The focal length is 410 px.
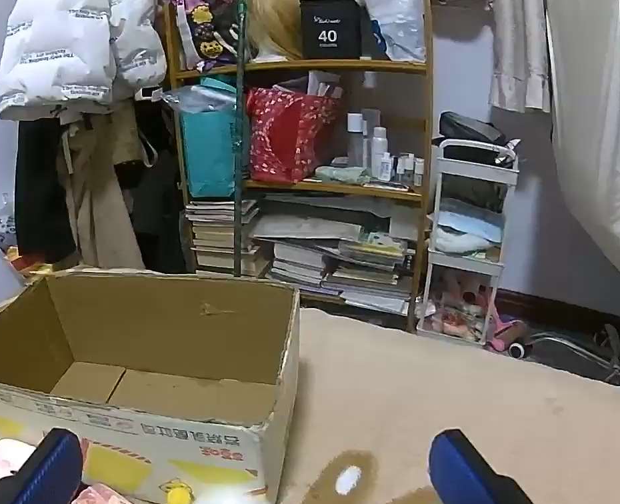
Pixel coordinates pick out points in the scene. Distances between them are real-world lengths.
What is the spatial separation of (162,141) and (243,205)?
1.286ft

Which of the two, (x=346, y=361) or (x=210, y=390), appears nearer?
(x=210, y=390)

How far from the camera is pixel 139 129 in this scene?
1151 mm

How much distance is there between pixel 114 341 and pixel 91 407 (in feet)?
0.561

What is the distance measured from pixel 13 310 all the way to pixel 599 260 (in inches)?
56.77

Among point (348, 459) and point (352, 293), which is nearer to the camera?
point (348, 459)

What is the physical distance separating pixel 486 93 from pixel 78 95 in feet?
3.532

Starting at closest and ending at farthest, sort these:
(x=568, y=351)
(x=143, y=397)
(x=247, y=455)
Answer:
(x=247, y=455) < (x=143, y=397) < (x=568, y=351)

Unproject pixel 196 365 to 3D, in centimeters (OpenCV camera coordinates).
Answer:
(-10.4, 10.4, 35.8)

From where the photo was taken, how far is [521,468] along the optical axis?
279 mm

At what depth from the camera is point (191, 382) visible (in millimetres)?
361

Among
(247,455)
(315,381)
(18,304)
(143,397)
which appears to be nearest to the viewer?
(247,455)

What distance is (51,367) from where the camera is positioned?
333mm

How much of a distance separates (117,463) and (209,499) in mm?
68

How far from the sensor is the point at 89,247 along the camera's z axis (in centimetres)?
115.9

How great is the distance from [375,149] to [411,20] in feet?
1.208

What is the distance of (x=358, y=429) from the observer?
1.070 ft

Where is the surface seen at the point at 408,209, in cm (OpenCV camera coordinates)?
(26.2, -11.8, 107.3)

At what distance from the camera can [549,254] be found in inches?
45.78

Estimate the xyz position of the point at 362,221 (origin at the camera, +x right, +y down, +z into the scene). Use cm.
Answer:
(14.5, -8.7, 113.9)

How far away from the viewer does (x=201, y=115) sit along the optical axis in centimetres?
99.5

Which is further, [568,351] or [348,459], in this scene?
[568,351]

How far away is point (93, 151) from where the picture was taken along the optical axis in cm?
105.1
